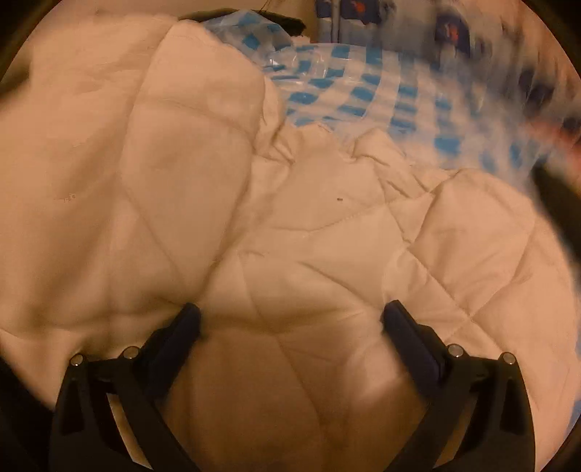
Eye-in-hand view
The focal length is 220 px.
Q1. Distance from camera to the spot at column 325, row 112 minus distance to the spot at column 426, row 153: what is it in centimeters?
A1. From the viewpoint, the spot at column 325, row 112 is farther than the spot at column 426, row 153 by approximately 7.3 cm.

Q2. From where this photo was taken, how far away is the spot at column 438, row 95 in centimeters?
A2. The camera is separated from the spot at column 438, row 95 by 44.4 cm.

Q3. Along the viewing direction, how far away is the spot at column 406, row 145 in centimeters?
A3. The spot at column 406, row 145 has a depth from the camera of 30.5 cm.

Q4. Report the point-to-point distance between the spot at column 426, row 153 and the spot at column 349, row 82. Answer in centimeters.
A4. The direct distance between the spot at column 426, row 153 and the spot at column 349, row 82 works out to 34.1 cm.

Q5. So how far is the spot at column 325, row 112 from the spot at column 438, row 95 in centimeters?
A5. distance from the spot at column 325, row 112 to the spot at column 438, row 95 is roughly 42.6 cm

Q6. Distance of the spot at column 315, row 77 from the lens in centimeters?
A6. From the lens, the spot at column 315, row 77 is about 48.5 cm away.

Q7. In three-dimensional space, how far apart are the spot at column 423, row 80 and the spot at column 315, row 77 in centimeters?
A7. As the crow flies, the spot at column 423, row 80 to the spot at column 315, row 77 is 34.8 cm.

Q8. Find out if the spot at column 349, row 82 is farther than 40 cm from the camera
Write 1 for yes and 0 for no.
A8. 1

